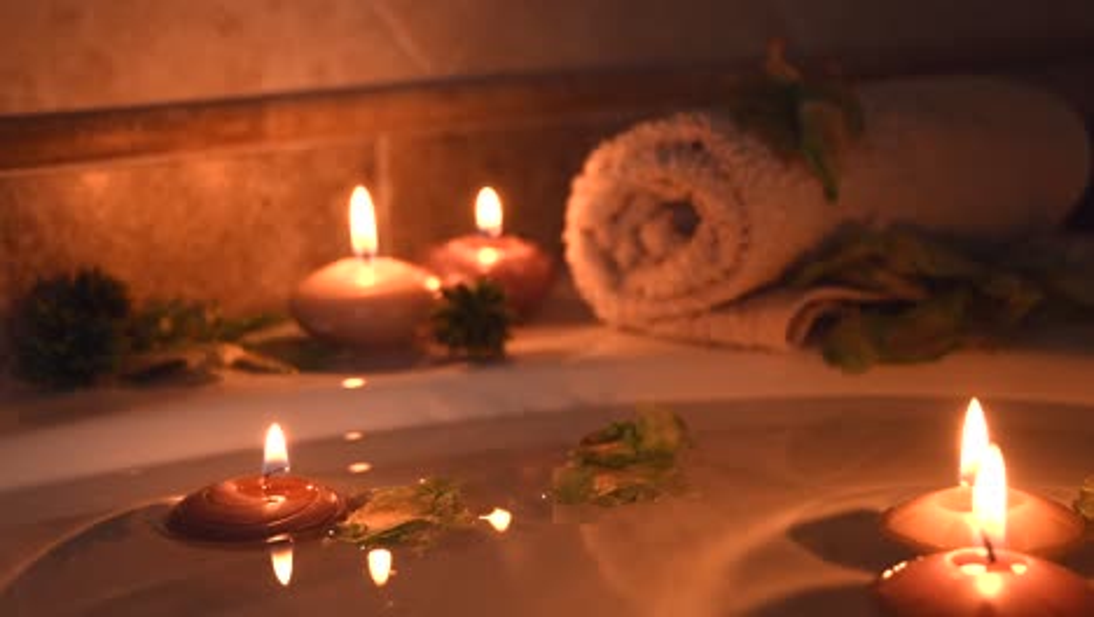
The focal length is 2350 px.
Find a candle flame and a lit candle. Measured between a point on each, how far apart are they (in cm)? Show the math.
Candle flame: at (992, 498), depth ≈ 58.4 cm
Lit candle: at (957, 508), depth ≈ 62.4 cm
Offset in the image plane ≈ 0.6 cm
Depth offset = 62.4 - 58.4 = 4.0 cm
Total distance = √(offset in the image plane² + depth offset²) = √(0.6² + 4.0²) = 4.0 cm
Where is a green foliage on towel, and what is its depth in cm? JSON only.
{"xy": [800, 115], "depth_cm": 76.9}
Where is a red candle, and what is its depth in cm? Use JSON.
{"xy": [365, 290], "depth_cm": 77.2}
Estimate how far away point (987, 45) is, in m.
1.006
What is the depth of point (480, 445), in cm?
73.2
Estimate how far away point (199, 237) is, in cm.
81.1
